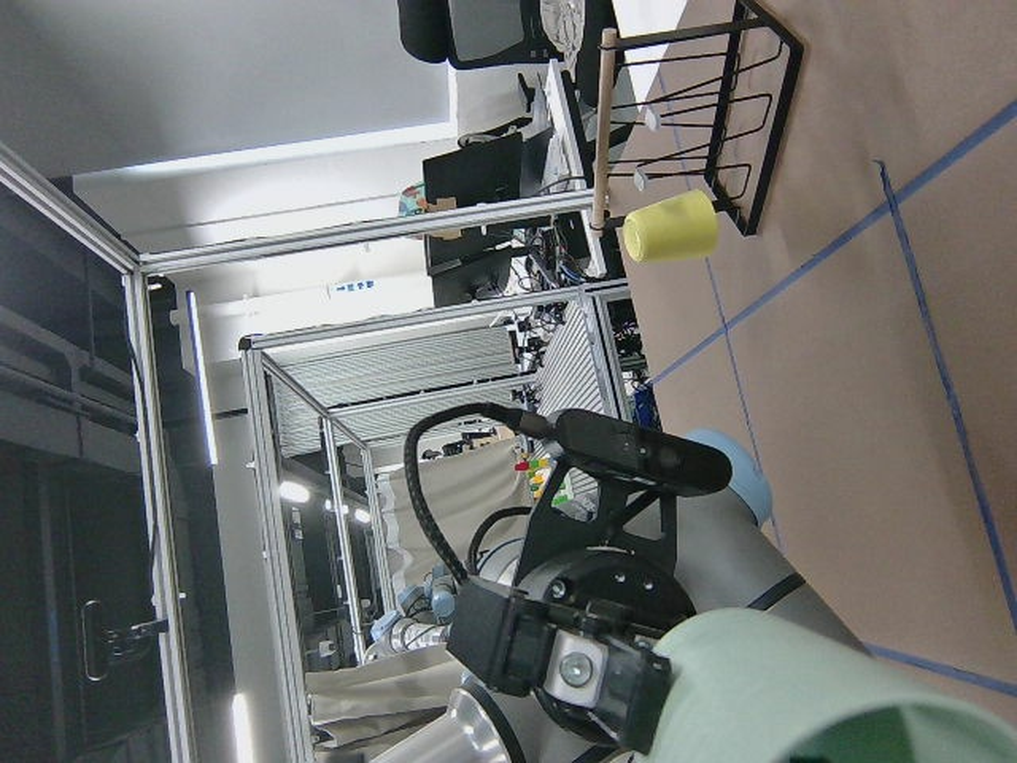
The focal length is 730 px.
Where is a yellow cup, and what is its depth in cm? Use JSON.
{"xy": [672, 229], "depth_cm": 79.5}
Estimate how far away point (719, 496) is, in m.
0.42
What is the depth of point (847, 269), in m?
0.70
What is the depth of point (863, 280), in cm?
67.4
